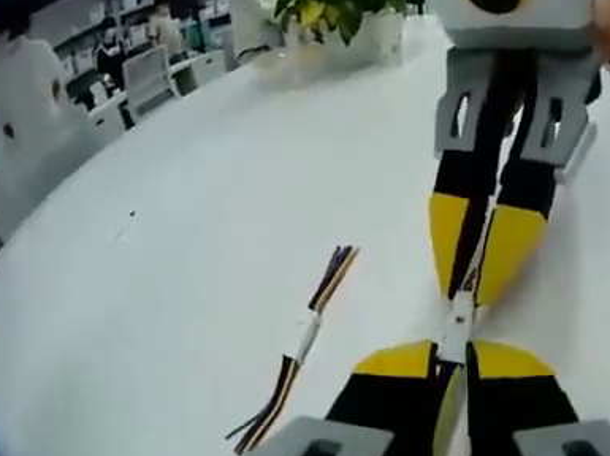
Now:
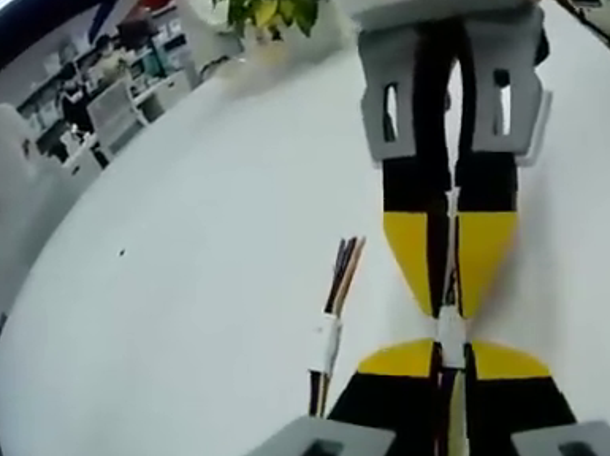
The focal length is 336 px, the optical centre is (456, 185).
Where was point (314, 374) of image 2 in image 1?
[286, 359]
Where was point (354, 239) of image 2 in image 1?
[349, 247]
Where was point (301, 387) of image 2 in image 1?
[272, 368]
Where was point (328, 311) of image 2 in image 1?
[311, 307]
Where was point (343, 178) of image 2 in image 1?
[353, 187]
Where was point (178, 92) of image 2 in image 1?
[213, 70]
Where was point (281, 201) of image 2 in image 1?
[291, 198]
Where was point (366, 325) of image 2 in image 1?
[344, 325]
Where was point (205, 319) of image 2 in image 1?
[198, 289]
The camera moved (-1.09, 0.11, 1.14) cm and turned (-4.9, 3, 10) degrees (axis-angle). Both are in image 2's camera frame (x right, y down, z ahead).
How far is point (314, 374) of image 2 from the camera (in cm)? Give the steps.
Same point in image 1: (286, 359)
Lens distortion: too large to triangulate
Estimated depth ≈ 13.4 cm
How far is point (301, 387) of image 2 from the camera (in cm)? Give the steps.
Same point in image 1: (272, 368)
Lens distortion: too large to triangulate
Estimated depth ≈ 13.4 cm
